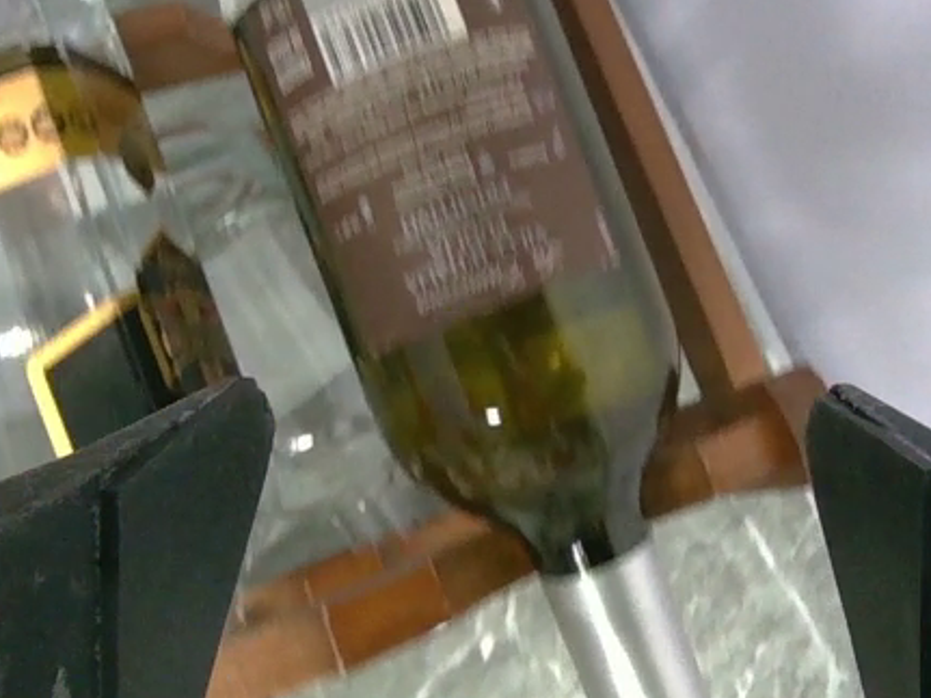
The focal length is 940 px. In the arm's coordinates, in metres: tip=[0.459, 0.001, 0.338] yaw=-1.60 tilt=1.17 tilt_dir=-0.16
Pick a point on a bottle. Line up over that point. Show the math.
Bottle: pixel (506, 327)
Where the gripper would land: (474, 442)
Offset right in the picture ≈ 0.003 m
Offset up in the picture ≈ 0.022 m
Picture right, in the arm's axes = (cos(yaw), sin(yaw)) = (cos(-1.60), sin(-1.60)) = (-0.029, -1.000)
Picture up, in the arm's axes = (-sin(yaw), cos(yaw)) = (1.000, -0.029)
Move = offset right × picture right + offset up × picture up = 0.003 × (-0.029, -1.000) + 0.022 × (1.000, -0.029) = (0.022, -0.004) m
New position = tip + move = (0.459, 0.001) + (0.022, -0.004) = (0.481, -0.003) m
Length of the move = √(0.022² + (-0.004)²) = 0.022 m
Already lined up (within 0.02 m)? 0.022 ≥ 0.02, so no
